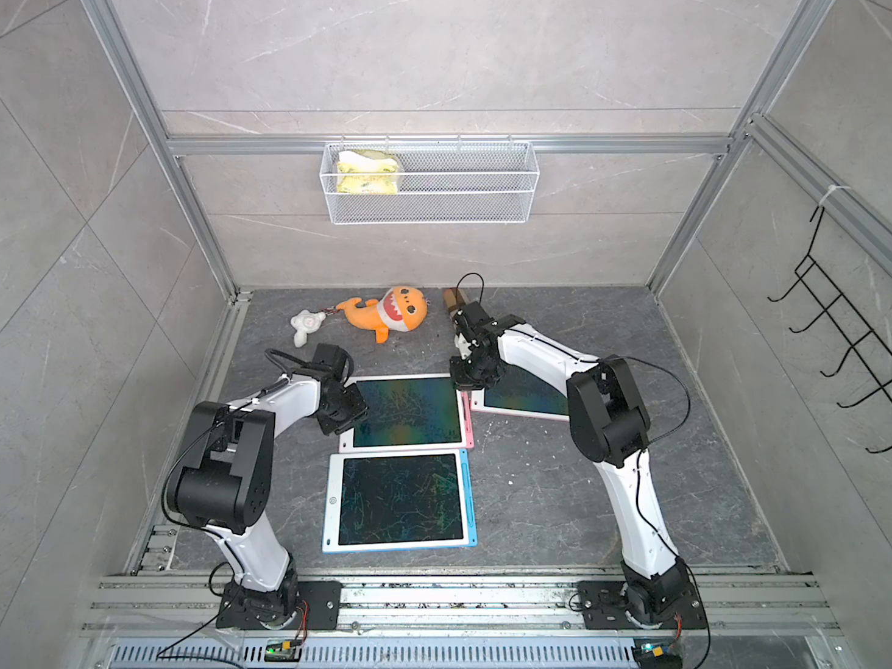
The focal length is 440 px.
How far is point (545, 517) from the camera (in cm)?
84.8
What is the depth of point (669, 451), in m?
0.93
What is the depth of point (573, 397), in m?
0.60
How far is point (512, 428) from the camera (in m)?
0.96
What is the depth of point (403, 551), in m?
0.81
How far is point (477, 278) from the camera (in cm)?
92.2
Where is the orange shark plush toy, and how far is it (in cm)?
(399, 308), 106.9 cm
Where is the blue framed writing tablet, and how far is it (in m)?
(380, 501), 0.860 m
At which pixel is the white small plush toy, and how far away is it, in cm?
(304, 323), 110.0 cm
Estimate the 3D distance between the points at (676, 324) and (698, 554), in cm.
61.4
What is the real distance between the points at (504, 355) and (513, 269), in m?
0.51
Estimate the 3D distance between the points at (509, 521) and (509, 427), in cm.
19.5
